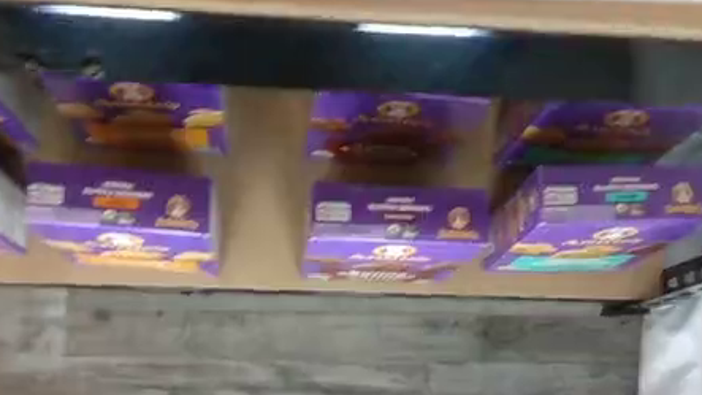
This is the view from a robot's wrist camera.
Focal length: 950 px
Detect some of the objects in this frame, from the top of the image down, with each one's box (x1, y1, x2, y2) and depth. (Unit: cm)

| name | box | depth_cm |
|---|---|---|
| purple snack box | [44, 76, 227, 154] | 81.8 |
| purple snack box | [307, 92, 490, 163] | 82.5 |
| purple snack box | [27, 163, 219, 274] | 71.5 |
| purple snack box | [303, 182, 488, 282] | 73.0 |

